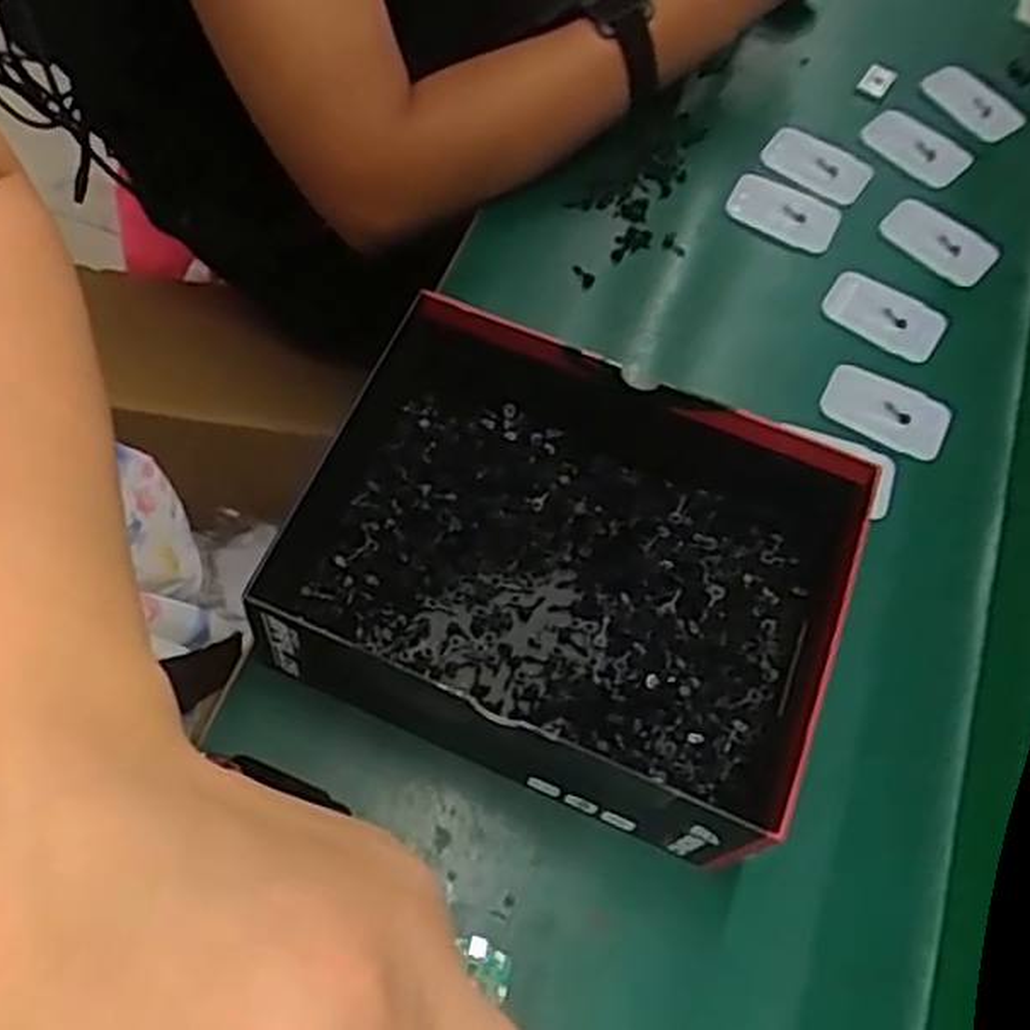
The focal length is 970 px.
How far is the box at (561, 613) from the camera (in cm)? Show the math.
Edges: (312, 477), (825, 682)
Real size ≈ 27.0 cm
Size in the image = sqrt((825 - 312)^2 + (682 - 477)^2) = 552 px
Depth = focal length * real size / size in the image = 970 * 27.0 / 552 = 47.4 cm
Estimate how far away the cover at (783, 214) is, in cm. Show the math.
Edges: (732, 189), (833, 237)
Real size ≈ 7.5 cm
Size in the image = sqrt((833 - 732)^2 + (237 - 189)^2) = 112 px
Depth = focal length * real size / size in the image = 970 * 7.5 / 112 = 65.0 cm
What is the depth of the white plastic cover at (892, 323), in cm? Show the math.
Edges: (828, 289), (938, 344)
Real size ≈ 7.7 cm
Size in the image = sqrt((938 - 828)^2 + (344 - 289)^2) = 123 px
Depth = focal length * real size / size in the image = 970 * 7.7 / 123 = 60.7 cm
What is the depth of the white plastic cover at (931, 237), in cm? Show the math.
Edges: (891, 209), (987, 273)
Real size ≈ 7.7 cm
Size in the image = sqrt((987 - 891)^2 + (273 - 209)^2) = 115 px
Depth = focal length * real size / size in the image = 970 * 7.7 / 115 = 64.9 cm
